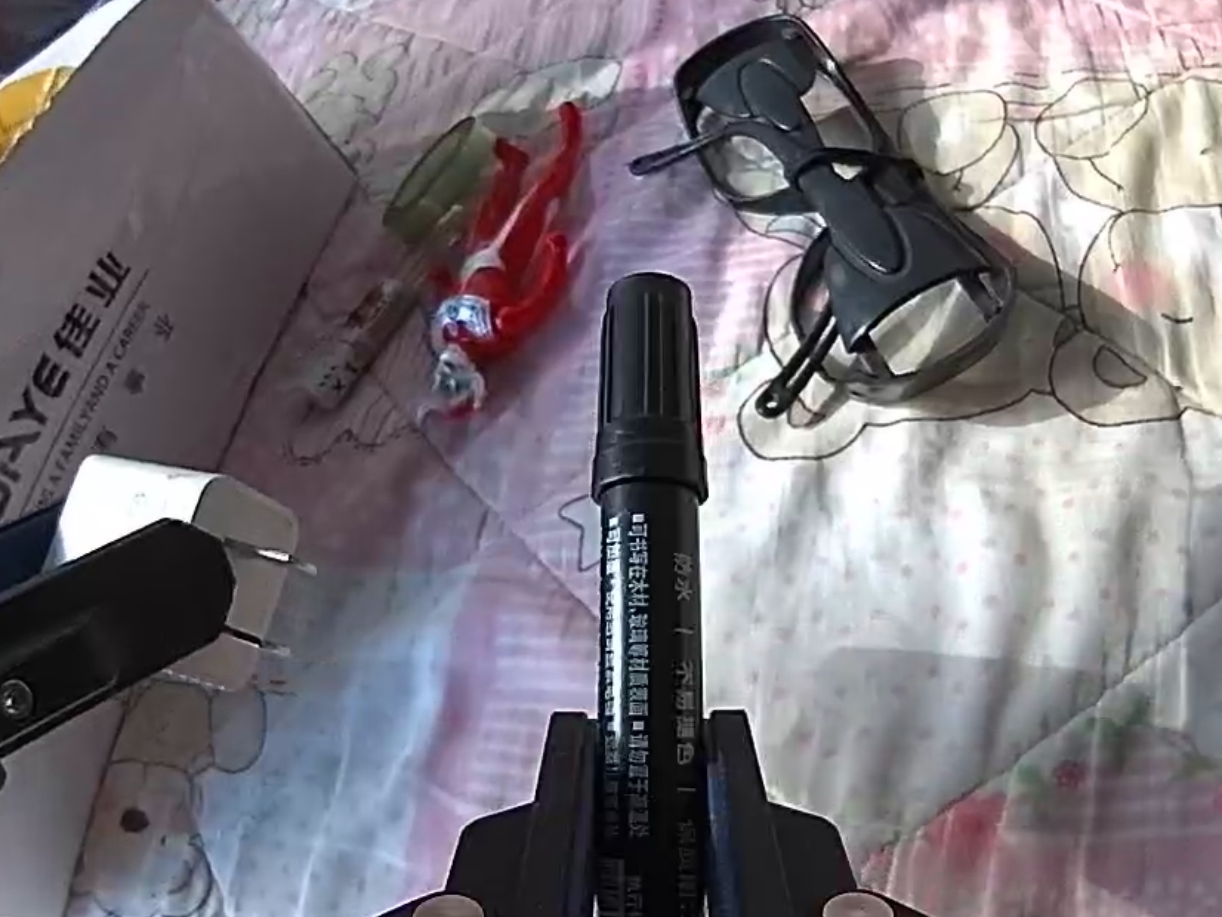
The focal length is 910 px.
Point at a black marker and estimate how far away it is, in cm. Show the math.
Position in the image: (645, 650)
Edge pixels: (595, 757), (703, 758)
Apparent size = sqrt((703 - 595)^2 + (758 - 757)^2) = 108 px
True size ≈ 1.3 cm
Distance = focal length * true size / apparent size = 910 * 1.3 / 108 = 11.0 cm
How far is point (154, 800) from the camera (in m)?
0.233
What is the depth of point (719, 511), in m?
0.205
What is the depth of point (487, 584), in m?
0.221
